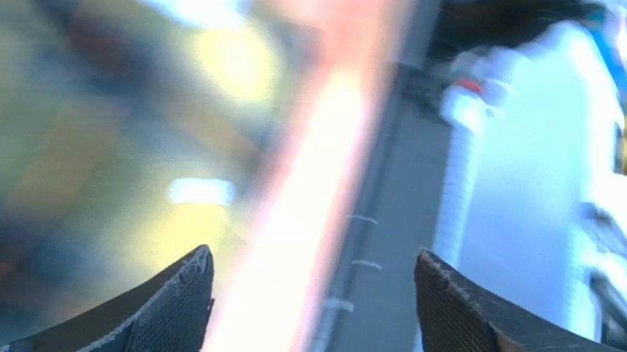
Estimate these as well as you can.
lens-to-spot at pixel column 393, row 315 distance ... 0.405m.
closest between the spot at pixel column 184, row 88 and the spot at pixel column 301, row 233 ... The spot at pixel column 184, row 88.
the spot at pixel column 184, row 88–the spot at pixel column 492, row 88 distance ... 0.423m.
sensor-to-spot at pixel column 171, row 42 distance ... 0.299m.
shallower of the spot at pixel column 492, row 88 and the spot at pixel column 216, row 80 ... The spot at pixel column 216, row 80.
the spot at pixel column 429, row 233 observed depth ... 0.459m.
